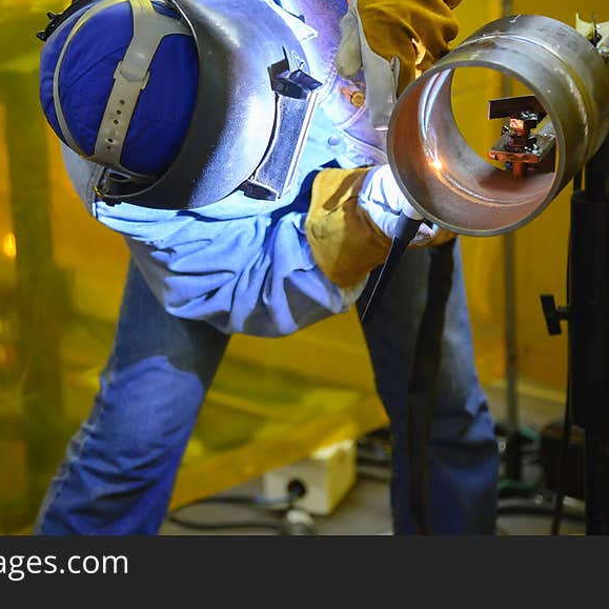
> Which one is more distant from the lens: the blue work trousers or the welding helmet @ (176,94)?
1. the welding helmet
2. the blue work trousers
2. the blue work trousers
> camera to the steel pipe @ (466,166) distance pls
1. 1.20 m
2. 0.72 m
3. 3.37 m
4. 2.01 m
4. 2.01 m
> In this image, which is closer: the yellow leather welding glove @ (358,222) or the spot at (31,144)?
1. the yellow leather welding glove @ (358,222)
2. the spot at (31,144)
1. the yellow leather welding glove @ (358,222)
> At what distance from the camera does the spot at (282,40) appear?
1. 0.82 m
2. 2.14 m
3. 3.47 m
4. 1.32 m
2. 2.14 m
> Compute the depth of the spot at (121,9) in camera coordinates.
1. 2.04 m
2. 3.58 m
1. 2.04 m
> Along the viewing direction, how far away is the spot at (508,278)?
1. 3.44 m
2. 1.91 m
1. 3.44 m
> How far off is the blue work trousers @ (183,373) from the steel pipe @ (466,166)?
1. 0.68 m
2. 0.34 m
1. 0.68 m
